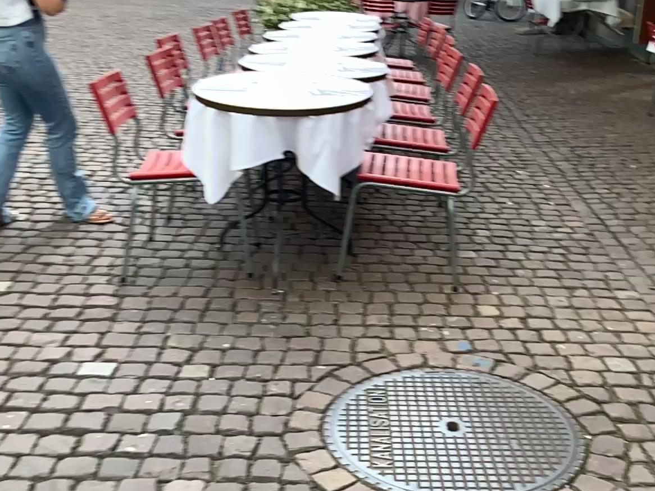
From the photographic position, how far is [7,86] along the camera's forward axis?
4081mm

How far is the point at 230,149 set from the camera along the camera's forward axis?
11.2ft

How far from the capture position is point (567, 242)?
4.18 meters

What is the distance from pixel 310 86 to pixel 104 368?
54.9 inches

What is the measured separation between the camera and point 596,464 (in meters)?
2.35

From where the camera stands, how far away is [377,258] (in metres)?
3.92

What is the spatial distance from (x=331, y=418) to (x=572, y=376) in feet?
2.70

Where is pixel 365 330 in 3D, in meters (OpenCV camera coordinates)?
(0.14, 0.30, 3.18)

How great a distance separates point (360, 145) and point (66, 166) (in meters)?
1.46

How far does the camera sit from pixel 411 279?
368cm

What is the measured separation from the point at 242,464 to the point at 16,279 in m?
1.63

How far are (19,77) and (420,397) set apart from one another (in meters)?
2.42

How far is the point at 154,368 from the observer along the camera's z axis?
2836mm

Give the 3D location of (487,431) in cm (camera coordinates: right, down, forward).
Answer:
(45, 52, 250)

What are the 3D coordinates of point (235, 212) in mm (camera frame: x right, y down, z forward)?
(-433, -154, 4240)

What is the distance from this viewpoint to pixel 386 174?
357cm

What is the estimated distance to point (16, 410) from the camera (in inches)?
101
